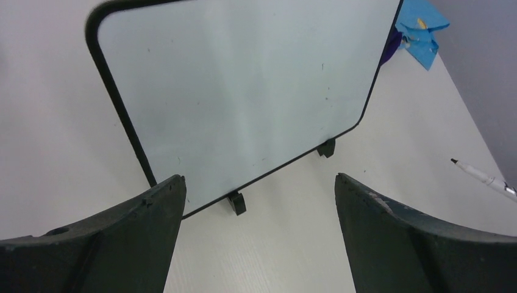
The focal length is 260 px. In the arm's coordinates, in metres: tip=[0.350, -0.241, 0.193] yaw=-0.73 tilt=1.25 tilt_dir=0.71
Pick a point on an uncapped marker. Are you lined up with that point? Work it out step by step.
Uncapped marker: at (484, 177)
Going straight down, the gripper lands at: (207, 212)
Error right in the picture: about 0.209 m
Error up in the picture: about 0.017 m
Picture right, in the arm's axes = (cos(yaw), sin(yaw)) = (cos(-0.73), sin(-0.73)) = (0.745, -0.667)
Picture up, in the arm's axes = (-sin(yaw), cos(yaw)) = (0.667, 0.745)
Move = error right * picture right + error up * picture up = 0.209 * (0.745, -0.667) + 0.017 * (0.667, 0.745) = (0.167, -0.127) m
Goal = tip + move = (0.350, -0.241) + (0.167, -0.127) = (0.517, -0.368) m
Distance to move = sqrt(0.167^2 + (-0.127)^2) = 0.210 m
Lined up (within 0.02 m)? 0.210 >= 0.02, so no
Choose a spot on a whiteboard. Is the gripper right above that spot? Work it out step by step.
Whiteboard: at (244, 79)
Going straight down, the gripper lands at: (207, 212)
Error right in the picture: about 0.002 m
Error up in the picture: about 0.091 m
Picture right, in the arm's axes = (cos(yaw), sin(yaw)) = (cos(-0.73), sin(-0.73)) = (0.745, -0.667)
Picture up, in the arm's axes = (-sin(yaw), cos(yaw)) = (0.667, 0.745)
Move = error right * picture right + error up * picture up = 0.002 * (0.745, -0.667) + 0.091 * (0.667, 0.745) = (0.062, 0.066) m
Goal = tip + move = (0.350, -0.241) + (0.062, 0.066) = (0.412, -0.175) m
Distance to move = sqrt(0.062^2 + 0.066^2) = 0.091 m
Lined up (within 0.02 m)? 0.091 >= 0.02, so no
